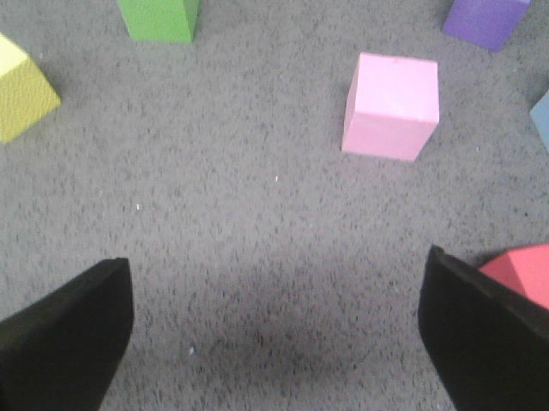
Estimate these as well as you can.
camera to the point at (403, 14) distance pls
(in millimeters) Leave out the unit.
444
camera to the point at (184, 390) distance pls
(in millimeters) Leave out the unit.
279
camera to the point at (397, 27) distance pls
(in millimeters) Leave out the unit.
435
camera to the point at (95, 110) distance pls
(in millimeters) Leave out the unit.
381
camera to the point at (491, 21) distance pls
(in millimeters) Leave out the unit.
397
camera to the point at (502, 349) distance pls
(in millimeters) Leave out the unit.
73
